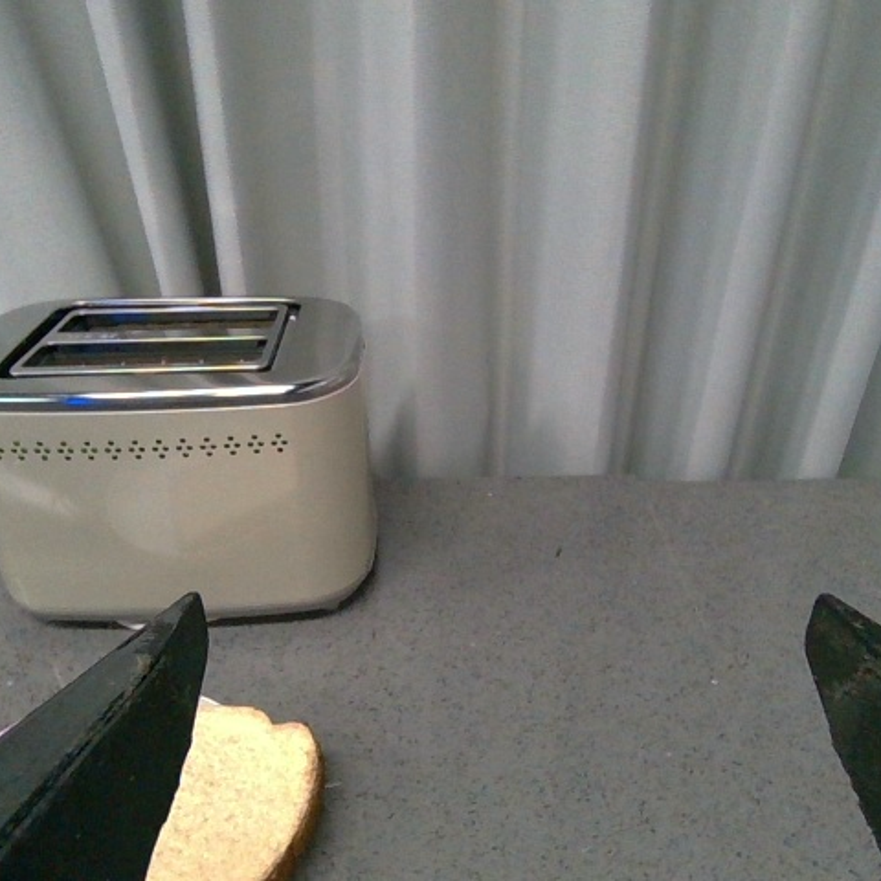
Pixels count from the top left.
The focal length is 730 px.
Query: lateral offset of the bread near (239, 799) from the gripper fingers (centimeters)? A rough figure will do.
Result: About 10 cm to the left.
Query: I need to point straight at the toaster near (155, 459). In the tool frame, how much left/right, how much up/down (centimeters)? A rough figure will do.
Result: You'd move 17 cm to the left and 14 cm down.
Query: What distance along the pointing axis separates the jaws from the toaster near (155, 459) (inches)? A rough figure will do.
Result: 11 in forward.
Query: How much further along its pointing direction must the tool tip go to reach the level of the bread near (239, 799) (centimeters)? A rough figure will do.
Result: 14 cm.
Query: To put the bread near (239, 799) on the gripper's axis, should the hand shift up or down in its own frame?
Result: In the end effector's frame, pointing straight at the bread near (239, 799) requires the gripper to move down.
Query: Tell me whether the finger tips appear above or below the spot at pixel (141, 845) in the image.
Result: The finger tips appear above the spot at pixel (141, 845) in the image.
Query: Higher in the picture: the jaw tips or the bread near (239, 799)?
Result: The jaw tips are higher in the picture.
